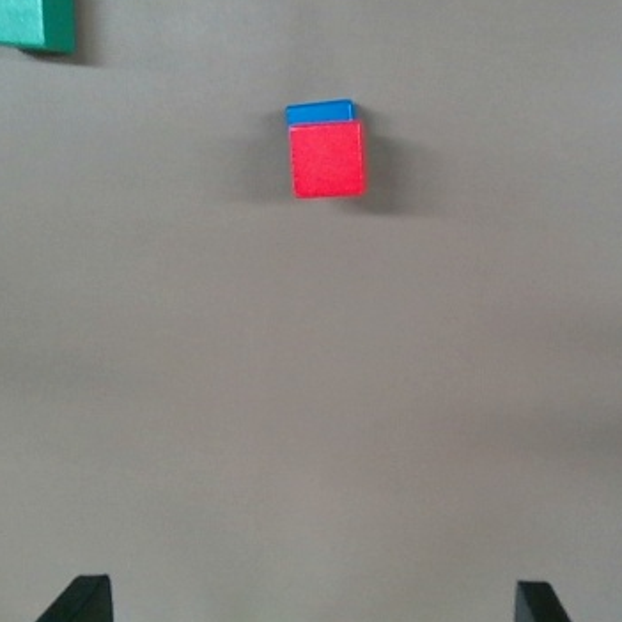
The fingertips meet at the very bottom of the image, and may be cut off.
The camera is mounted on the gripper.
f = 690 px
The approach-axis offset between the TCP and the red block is 13.0 inches.
